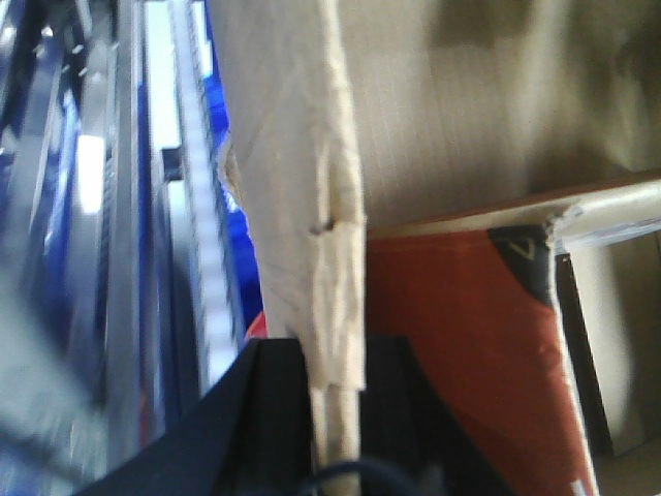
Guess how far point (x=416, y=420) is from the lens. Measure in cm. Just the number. 8.0
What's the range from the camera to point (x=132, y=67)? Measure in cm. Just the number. 62.5
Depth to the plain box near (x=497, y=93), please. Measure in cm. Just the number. 31.0
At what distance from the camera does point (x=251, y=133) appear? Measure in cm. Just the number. 13.9
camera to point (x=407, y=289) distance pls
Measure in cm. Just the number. 17.3
